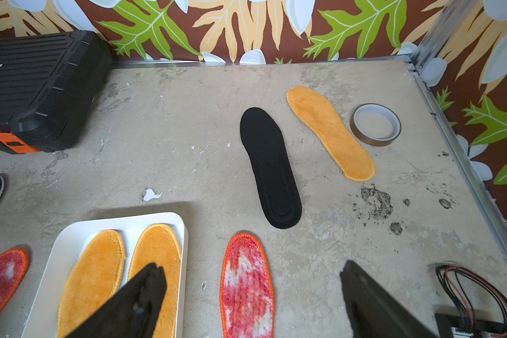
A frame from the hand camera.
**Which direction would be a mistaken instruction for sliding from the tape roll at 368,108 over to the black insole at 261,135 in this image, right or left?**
right

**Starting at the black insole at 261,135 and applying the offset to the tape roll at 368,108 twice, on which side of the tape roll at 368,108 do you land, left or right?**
right

